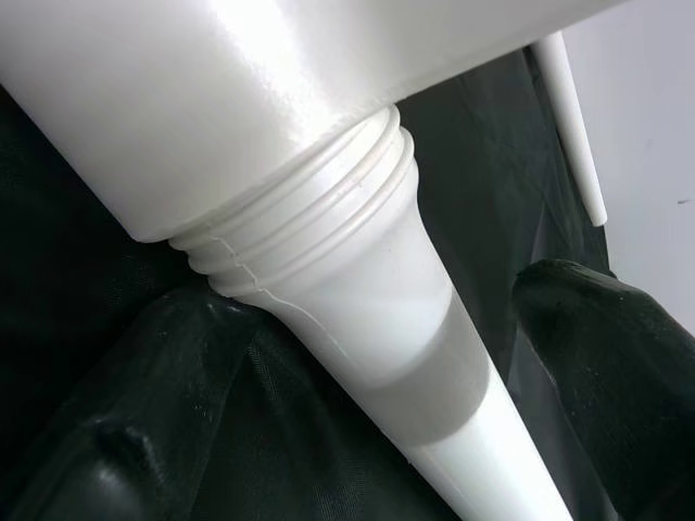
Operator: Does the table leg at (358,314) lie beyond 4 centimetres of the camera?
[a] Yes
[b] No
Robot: a
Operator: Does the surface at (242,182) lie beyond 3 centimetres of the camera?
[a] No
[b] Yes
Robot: b
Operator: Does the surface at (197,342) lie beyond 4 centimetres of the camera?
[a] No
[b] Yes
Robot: b
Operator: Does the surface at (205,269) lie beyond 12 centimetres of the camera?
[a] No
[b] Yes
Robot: a
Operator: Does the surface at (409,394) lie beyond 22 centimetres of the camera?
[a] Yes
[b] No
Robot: b
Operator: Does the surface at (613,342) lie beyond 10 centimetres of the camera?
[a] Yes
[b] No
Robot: b
